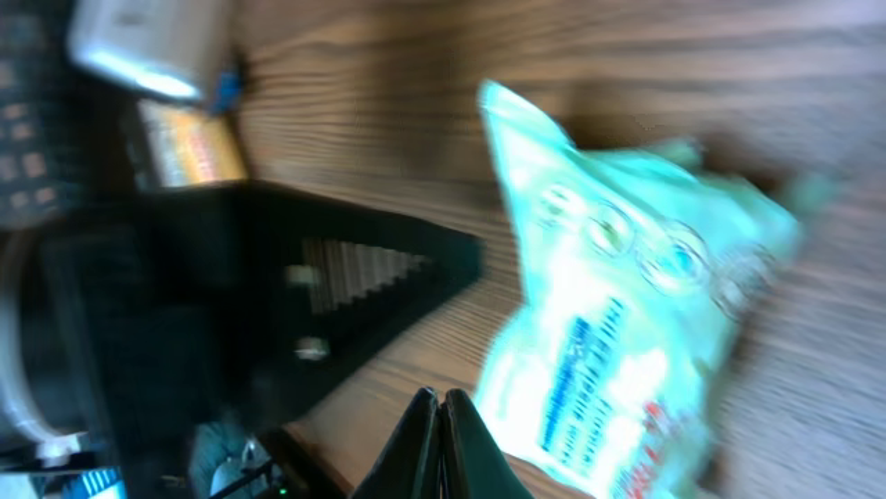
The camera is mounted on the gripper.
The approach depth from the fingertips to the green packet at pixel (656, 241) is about 2.3 centimeters.
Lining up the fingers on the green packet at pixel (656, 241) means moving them 5.0 centimeters right and 3.0 centimeters up.
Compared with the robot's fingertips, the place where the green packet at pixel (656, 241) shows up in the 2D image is higher.
